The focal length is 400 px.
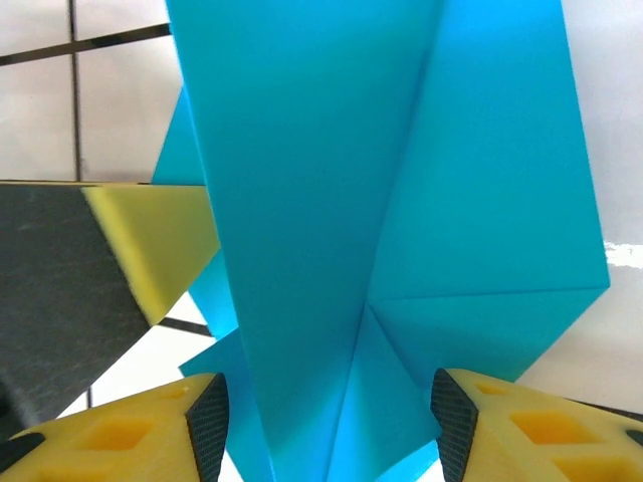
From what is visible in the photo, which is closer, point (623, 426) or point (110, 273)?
point (623, 426)

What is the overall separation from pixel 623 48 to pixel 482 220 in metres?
0.044

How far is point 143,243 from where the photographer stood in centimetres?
9.1

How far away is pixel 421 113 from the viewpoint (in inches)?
3.72

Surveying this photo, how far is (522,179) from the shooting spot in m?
0.088

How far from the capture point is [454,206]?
95 millimetres

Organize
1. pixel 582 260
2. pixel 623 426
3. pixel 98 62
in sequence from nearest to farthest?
pixel 623 426 < pixel 582 260 < pixel 98 62

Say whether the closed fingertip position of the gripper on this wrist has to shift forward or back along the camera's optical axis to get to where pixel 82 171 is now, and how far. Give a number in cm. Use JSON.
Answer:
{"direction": "forward", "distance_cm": 6.1}

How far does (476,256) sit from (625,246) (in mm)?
30

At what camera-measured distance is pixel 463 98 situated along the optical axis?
0.091 meters

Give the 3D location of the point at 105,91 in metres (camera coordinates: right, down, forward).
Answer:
(-0.079, -0.056, 0.144)

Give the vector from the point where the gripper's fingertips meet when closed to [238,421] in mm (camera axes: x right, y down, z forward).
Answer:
(-22, 8, 2)

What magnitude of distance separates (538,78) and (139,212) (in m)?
0.093

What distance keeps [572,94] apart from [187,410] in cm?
9.9

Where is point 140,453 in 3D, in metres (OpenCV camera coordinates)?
(-0.027, 0.031, 0.059)

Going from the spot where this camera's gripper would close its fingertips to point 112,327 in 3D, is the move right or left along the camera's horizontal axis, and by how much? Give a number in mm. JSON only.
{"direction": "left", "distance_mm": 50}

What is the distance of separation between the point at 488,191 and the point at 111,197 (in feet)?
0.278

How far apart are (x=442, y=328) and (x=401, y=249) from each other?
0.022 m

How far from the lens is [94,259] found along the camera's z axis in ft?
0.285

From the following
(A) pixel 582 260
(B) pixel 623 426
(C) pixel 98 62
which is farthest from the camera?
(C) pixel 98 62

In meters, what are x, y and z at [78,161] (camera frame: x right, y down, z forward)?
(-0.095, -0.033, 0.154)

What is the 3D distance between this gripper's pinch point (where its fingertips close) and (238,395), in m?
0.022

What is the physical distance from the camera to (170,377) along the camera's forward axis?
145 mm

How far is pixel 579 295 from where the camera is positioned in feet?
0.286

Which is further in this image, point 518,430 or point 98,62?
point 98,62

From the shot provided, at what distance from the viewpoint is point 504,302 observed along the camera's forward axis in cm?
9.3

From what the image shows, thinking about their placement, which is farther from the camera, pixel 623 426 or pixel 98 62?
pixel 98 62
